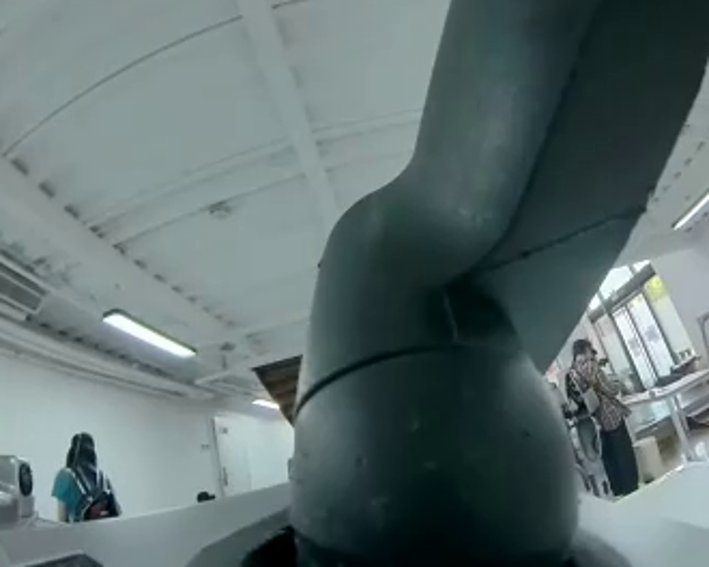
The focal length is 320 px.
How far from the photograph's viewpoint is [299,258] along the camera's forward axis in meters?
2.90

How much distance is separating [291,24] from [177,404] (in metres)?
4.96

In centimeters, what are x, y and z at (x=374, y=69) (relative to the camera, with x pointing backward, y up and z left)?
(-156.0, 112.6, -7.2)

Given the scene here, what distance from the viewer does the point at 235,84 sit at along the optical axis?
1507mm

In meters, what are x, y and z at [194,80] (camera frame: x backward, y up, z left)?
(-1.439, 0.992, 0.811)

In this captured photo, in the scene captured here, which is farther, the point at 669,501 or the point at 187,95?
the point at 187,95

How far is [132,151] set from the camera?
1680mm

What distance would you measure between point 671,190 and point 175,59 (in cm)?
470.9

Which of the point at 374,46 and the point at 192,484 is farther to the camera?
the point at 192,484

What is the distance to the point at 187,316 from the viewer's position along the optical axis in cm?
311.0

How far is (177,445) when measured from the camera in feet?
13.73

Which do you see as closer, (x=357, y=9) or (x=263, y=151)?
(x=357, y=9)

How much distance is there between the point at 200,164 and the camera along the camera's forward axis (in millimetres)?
1878

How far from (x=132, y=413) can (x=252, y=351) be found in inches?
69.30

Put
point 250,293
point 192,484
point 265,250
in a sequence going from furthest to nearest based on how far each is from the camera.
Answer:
point 192,484 → point 250,293 → point 265,250

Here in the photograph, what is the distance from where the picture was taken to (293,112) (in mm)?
1560

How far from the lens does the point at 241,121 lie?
1694 mm

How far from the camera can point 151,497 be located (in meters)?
3.32

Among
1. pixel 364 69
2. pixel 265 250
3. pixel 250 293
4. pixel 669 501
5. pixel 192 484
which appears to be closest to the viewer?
pixel 669 501

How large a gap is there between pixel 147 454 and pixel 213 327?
2002 mm

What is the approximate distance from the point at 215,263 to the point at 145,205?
808mm

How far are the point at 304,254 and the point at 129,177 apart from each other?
4.784 ft

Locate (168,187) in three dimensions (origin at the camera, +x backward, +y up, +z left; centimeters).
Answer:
(-196.0, 60.7, 118.6)
